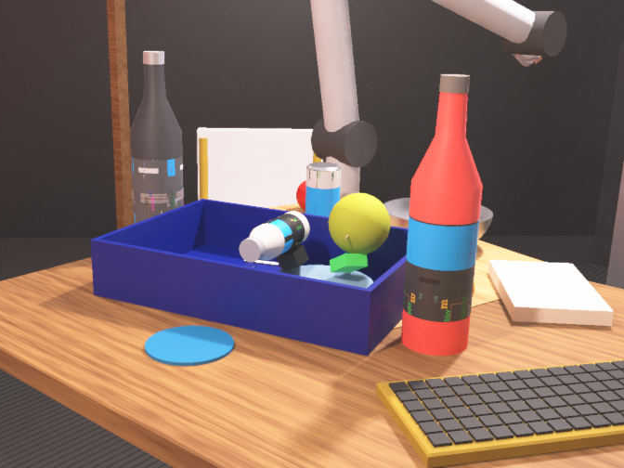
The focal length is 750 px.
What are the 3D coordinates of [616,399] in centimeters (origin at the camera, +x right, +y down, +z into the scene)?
(28.7, 15.6, 71.2)

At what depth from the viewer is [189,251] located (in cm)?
115.4

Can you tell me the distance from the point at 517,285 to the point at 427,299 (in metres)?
0.230

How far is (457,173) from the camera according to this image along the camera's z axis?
2.568 feet

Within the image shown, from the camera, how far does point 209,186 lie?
99.48 inches

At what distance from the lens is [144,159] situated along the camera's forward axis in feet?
3.565

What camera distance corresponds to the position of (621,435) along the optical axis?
0.663m

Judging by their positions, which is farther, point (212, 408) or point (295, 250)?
point (295, 250)

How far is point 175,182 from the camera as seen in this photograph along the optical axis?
111.0 cm

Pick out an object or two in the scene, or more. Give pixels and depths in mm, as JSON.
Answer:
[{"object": "box", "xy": [548, 293], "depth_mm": 968}, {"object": "bottle", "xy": [275, 237], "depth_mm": 948}, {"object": "keyboard", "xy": [556, 407], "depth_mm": 697}, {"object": "coaster", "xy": [189, 345], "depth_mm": 829}]

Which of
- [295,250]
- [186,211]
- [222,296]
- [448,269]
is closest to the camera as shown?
[448,269]

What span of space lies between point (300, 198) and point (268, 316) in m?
0.551

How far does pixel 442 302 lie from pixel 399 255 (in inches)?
9.60

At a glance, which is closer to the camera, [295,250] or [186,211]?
[295,250]

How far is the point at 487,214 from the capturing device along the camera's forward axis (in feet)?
4.011

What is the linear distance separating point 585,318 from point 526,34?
612mm

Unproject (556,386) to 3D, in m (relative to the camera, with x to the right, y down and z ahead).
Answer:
(0.238, 0.148, 0.733)

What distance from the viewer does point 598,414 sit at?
27.14 inches
